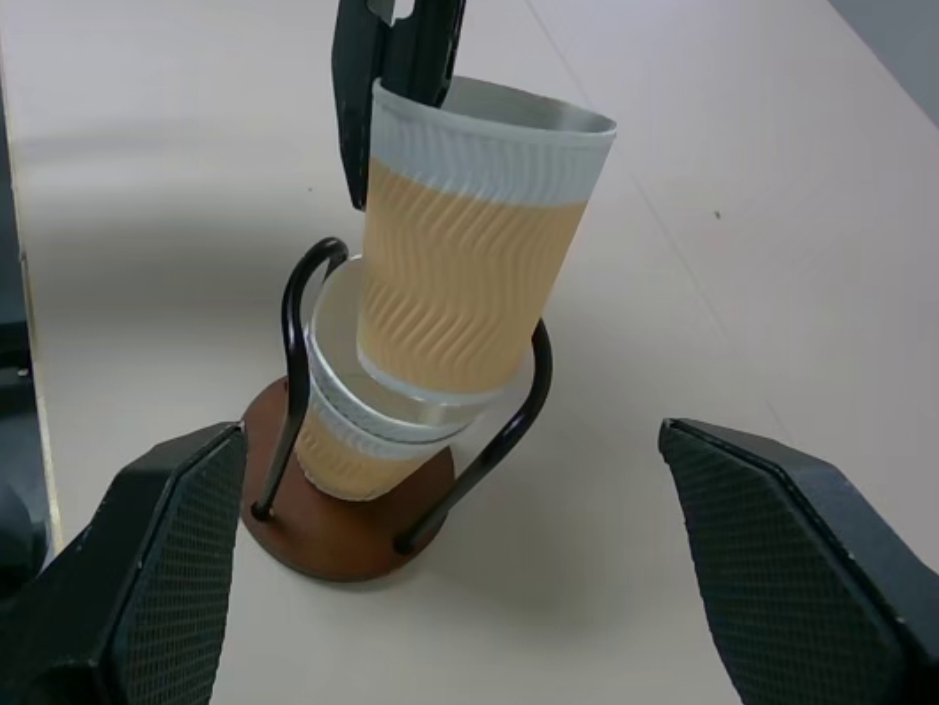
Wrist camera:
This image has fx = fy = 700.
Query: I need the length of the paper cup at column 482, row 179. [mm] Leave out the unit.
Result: 97
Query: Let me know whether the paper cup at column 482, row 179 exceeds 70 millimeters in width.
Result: No
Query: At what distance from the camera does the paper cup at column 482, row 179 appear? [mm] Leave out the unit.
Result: 173
